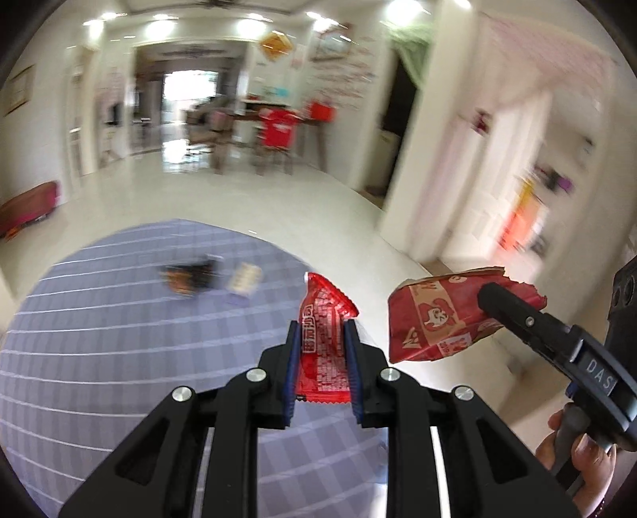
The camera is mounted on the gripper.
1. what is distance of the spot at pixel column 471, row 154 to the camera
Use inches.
about 51.1 in
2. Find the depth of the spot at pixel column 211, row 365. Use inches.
about 8.7 in
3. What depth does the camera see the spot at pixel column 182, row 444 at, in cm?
about 4.4 cm
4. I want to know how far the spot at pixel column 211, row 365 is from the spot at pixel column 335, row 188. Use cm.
about 271.7 cm
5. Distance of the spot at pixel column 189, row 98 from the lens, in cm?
about 345.1 cm
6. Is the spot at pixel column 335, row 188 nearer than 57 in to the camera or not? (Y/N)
N
